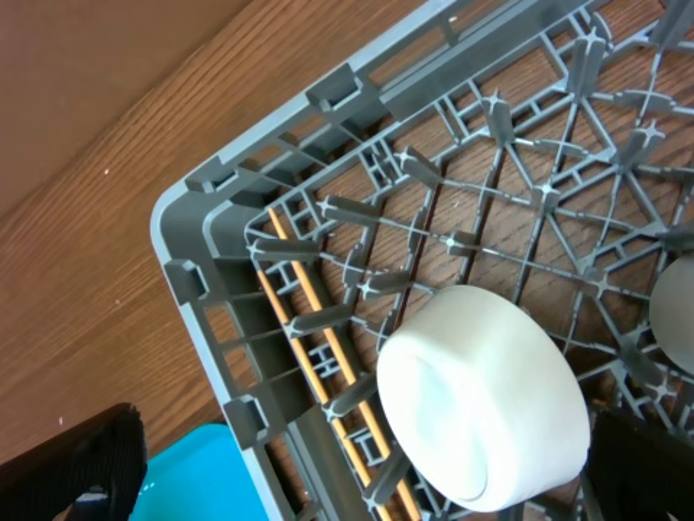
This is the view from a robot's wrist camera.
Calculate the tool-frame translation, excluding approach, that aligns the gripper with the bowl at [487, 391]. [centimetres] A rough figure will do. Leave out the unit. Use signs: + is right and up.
+5, -7
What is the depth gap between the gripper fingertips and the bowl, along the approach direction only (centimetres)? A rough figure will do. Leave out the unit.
9
